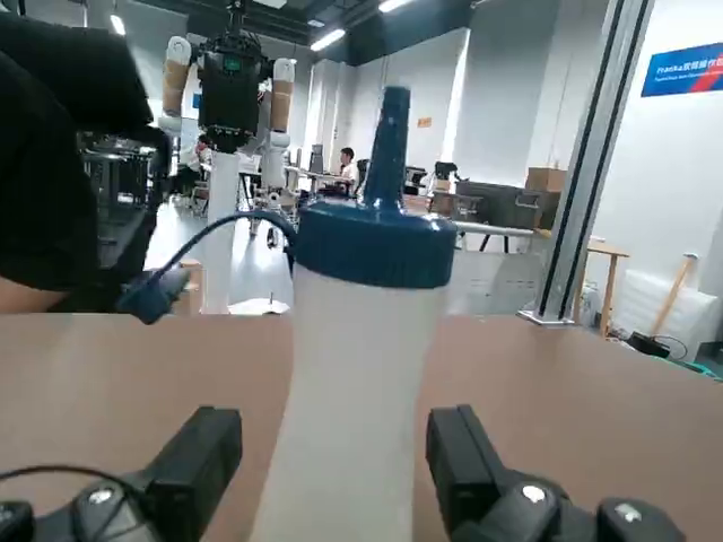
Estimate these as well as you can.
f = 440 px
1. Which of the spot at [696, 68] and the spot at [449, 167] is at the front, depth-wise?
the spot at [696, 68]
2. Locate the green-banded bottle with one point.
I can't find the green-banded bottle in this picture.
